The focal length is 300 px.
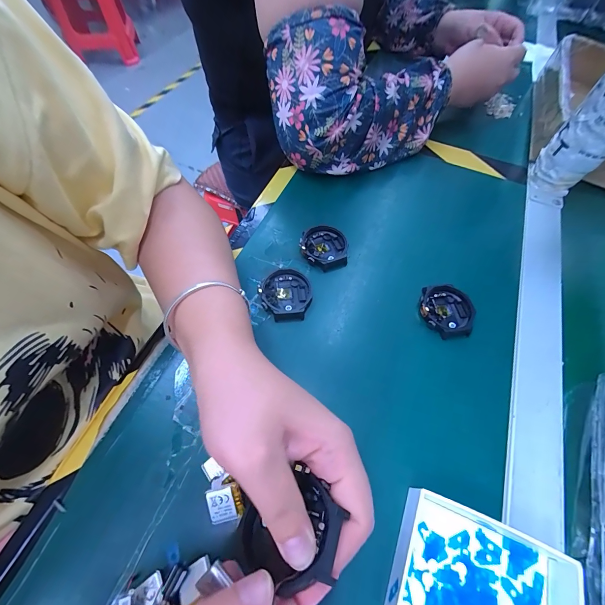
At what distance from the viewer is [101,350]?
0.974ft

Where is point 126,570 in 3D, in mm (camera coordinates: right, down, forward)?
(-111, 168, 189)

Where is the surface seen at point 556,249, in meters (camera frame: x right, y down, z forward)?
(0.290, -0.061, 0.343)

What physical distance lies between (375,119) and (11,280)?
36.6 centimetres

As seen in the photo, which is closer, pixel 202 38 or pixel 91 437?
pixel 91 437

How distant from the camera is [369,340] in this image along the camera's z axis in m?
0.280

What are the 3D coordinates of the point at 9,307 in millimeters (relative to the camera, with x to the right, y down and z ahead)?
(-183, 3, 187)

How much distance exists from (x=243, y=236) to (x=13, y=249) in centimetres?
19.2

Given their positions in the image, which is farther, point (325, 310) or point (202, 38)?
point (202, 38)

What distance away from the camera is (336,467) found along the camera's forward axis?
0.147 m

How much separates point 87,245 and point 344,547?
279 mm

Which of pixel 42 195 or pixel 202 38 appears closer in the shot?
pixel 42 195

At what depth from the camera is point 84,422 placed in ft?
0.899

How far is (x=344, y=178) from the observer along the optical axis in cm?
37.9

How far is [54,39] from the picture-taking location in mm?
181

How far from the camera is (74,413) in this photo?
0.892 ft

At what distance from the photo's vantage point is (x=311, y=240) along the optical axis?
0.327 metres

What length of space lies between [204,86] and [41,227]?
87.41 inches

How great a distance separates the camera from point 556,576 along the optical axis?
0.192 m

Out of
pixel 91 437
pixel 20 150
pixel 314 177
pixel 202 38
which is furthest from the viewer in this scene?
pixel 202 38

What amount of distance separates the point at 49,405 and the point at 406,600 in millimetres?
331

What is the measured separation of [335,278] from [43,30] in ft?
0.868

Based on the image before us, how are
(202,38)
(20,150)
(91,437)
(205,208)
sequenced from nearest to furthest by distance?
(20,150) < (91,437) < (205,208) < (202,38)
